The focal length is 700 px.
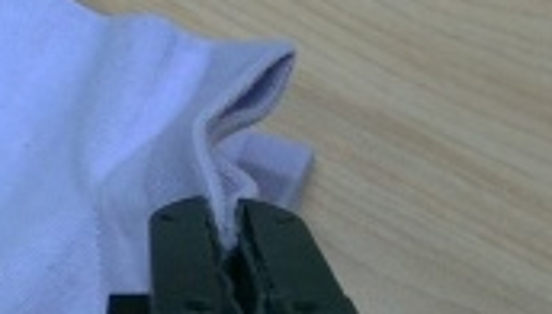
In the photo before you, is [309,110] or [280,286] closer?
[280,286]

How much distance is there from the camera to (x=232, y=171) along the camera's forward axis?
11.7 centimetres

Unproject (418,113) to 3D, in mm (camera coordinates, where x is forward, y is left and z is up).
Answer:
(185, -35, 10)

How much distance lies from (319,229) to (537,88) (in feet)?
0.22

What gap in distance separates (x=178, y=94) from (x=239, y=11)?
0.254 feet

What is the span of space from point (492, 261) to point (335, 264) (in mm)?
34

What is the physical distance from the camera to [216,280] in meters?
0.08

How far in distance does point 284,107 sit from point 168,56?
0.05 metres

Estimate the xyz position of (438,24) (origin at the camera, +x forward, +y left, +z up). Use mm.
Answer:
(199, -42, 35)

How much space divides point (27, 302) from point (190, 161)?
0.05 metres

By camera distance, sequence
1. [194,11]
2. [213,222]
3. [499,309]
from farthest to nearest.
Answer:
[194,11], [499,309], [213,222]

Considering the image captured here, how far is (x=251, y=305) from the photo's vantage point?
0.09 meters

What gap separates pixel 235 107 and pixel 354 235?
5.8 cm

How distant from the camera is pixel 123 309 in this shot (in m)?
0.08

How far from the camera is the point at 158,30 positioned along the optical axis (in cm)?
14.9

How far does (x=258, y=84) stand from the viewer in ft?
0.41

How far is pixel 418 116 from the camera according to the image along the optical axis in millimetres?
184

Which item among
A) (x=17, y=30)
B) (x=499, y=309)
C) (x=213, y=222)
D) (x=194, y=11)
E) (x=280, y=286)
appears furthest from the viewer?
(x=194, y=11)

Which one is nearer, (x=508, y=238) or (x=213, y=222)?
(x=213, y=222)

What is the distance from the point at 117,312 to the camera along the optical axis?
81 millimetres

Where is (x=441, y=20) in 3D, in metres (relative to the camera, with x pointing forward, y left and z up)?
(0.200, -0.043, 0.036)

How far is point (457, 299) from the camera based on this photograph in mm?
159

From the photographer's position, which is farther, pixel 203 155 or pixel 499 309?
pixel 499 309
